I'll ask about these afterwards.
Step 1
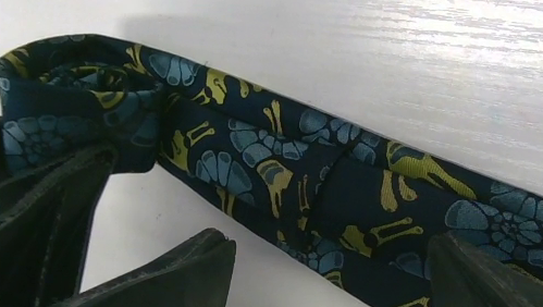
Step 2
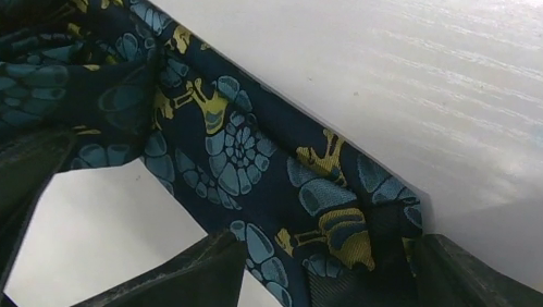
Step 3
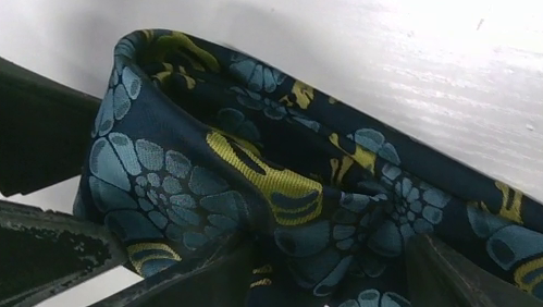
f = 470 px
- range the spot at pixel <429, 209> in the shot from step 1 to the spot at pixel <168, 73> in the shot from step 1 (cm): 14
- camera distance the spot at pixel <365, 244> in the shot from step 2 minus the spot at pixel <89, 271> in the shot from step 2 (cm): -16
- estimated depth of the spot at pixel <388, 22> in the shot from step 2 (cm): 14
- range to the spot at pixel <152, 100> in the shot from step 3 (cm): 14
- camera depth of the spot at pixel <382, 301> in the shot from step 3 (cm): 16
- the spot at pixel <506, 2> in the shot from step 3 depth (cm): 13
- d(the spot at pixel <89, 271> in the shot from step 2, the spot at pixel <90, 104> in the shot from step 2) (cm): 16
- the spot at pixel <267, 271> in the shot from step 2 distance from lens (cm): 18
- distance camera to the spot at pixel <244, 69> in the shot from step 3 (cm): 18
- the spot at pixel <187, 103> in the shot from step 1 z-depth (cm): 23
